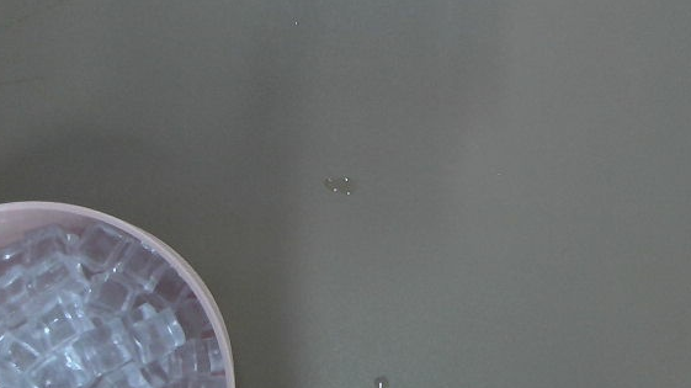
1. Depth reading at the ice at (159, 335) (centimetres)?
31.7 cm
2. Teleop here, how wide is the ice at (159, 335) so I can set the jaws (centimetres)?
2.5 cm
